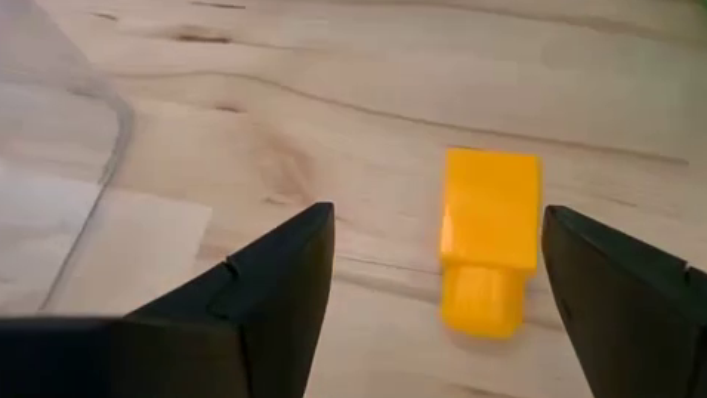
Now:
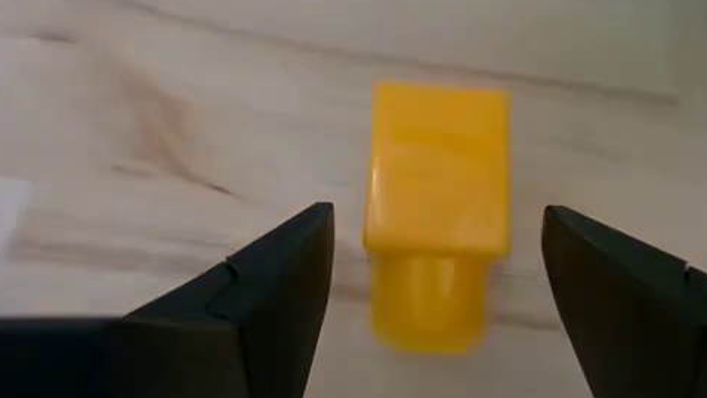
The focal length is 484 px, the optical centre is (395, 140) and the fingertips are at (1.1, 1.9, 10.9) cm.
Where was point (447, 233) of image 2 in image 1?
[495, 252]
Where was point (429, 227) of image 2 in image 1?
[482, 248]
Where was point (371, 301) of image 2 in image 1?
[442, 302]
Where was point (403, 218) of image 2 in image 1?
[464, 241]
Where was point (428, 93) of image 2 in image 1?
[485, 154]
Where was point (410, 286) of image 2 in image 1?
[471, 288]
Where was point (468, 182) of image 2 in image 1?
[512, 217]
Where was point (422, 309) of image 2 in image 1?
[479, 305]
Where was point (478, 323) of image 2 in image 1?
[519, 318]
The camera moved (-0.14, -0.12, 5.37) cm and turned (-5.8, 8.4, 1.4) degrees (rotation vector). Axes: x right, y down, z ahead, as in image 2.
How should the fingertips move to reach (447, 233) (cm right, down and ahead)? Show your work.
Match in image 1: (495, 252)
Lens distortion: small
Without the rotation = (495, 252) rotated by (5.8, -8.4, -1.4) degrees = (424, 198)
Parallax in y = 198 - 233 = -35 px
Pixels from centre = 198 - 140 = 58 px
Depth = (focal length · move down - pixels from centre · move ahead) / parallax = (484 · (-0.12) - 58 · 5.37) / (-35) = (-58.08 - 311.46) / (-35) = -369.54 / (-35) = 10.6 cm
Right of the camera = (x - centre x) · depth / focal length = (447 - 395) · 10.6 / 484 = 1.1 cm
Down from the camera = (y - centre y) · depth / focal length = (233 - 140) · 10.6 / 484 = 2.0 cm
Offset = (right, down, depth) - fingertips = (1.1, 2.0, 10.6) - (1.1, 1.9, 10.9) = (0.0, 0.1, -0.3) cm
Between the fingers? yes
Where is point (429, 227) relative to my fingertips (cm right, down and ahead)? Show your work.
Match in image 1: (482, 248)
Lens distortion: small
Without the rotation = (482, 248) rotated by (5.8, -8.4, -1.4) degrees = (411, 195)
Parallax in y = 195 - 227 = -32 px
Pixels from centre = 195 - 140 = 55 px
Depth = (focal length · move down - pixels from centre · move ahead) / parallax = (484 · (-0.12) - 55 · 5.37) / (-32) = (-58.08 - 295.35) / (-32) = -353.43 / (-32) = 11.0 cm
Right of the camera = (x - centre x) · depth / focal length = (429 - 395) · 11.0 / 484 = 0.8 cm
Down from the camera = (y - centre y) · depth / focal length = (227 - 140) · 11.0 / 484 = 2.0 cm
Offset = (right, down, depth) - fingertips = (0.8, 2.0, 11.0) - (1.1, 1.9, 10.9) = (-0.3, 0.1, 0.1) cm
Between the fingers? yes
